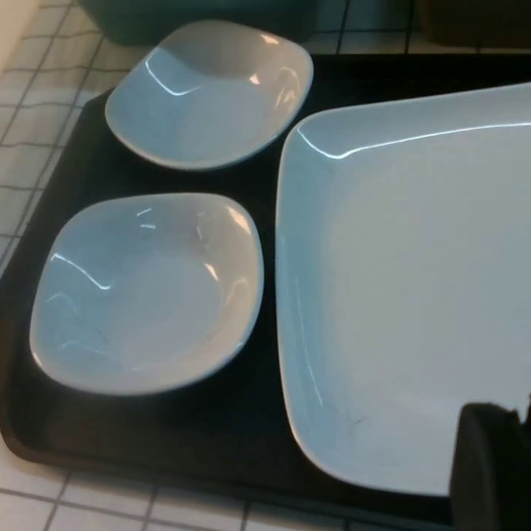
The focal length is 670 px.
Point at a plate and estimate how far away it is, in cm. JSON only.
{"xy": [207, 100], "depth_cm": 48.0}
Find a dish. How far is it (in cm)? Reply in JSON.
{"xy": [148, 296], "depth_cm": 40.2}
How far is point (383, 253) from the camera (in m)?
0.39
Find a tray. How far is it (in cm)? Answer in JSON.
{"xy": [200, 437], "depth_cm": 35.1}
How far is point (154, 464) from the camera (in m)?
0.35
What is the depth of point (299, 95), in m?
0.44
